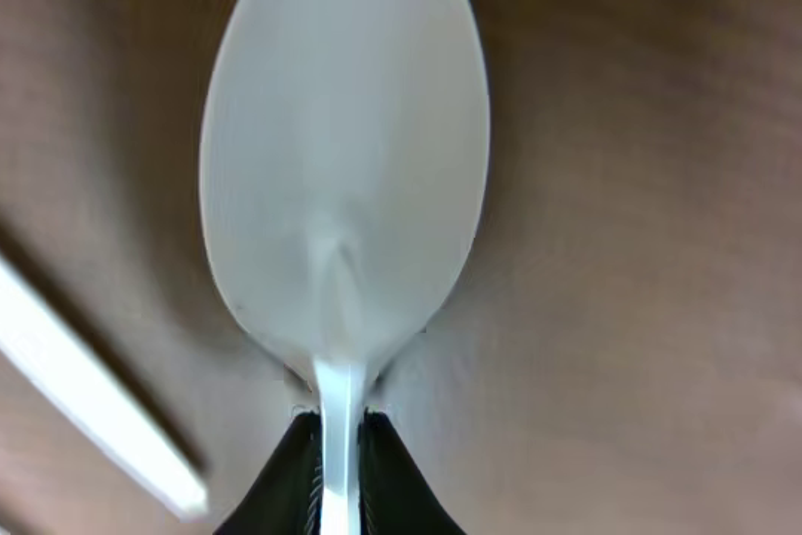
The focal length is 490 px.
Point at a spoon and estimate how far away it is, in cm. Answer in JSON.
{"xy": [339, 193], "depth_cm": 7.4}
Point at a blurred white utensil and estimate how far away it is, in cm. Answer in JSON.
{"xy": [20, 321], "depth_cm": 9.1}
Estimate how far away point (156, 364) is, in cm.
9.9
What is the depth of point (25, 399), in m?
0.10
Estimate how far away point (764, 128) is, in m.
0.08
